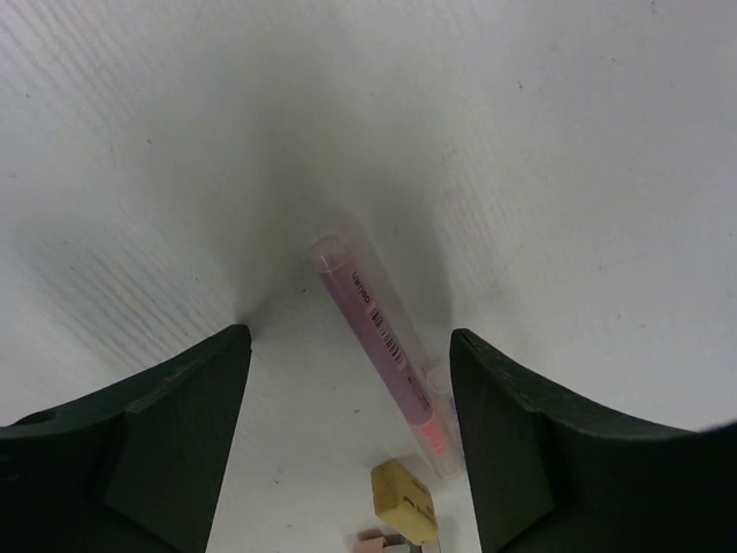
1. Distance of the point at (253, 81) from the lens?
0.106 metres
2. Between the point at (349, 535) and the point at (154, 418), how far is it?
0.172 metres
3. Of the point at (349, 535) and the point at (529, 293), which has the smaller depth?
the point at (529, 293)
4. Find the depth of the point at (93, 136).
0.108 metres
